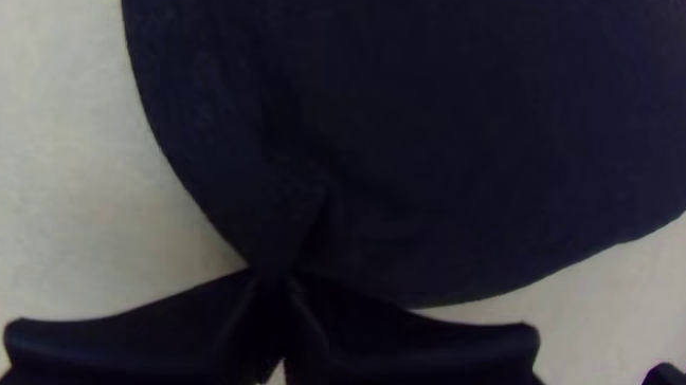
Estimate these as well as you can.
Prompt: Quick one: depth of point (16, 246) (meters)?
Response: About 0.087 meters.

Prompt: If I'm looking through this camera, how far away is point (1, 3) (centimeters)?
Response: 7.1 centimeters from the camera.

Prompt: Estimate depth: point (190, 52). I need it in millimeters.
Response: The depth is 98 millimeters.

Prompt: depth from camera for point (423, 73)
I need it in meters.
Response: 0.120 meters.

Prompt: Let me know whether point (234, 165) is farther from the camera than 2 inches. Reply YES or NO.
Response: YES

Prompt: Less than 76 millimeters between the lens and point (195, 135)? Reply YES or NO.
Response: NO

